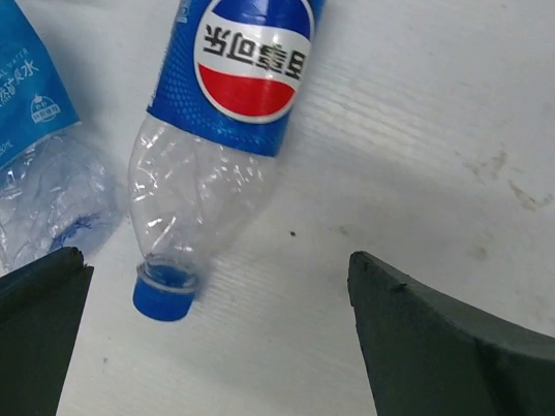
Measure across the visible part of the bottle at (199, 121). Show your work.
Physical size ≈ 6.1 cm
Edge pixels: (149, 107), (280, 146)
Apparent size = √((280 − 149)² + (146 − 107)²) = 137 px
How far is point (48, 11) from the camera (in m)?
0.239
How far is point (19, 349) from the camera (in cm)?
10.3
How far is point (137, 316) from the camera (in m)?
0.250
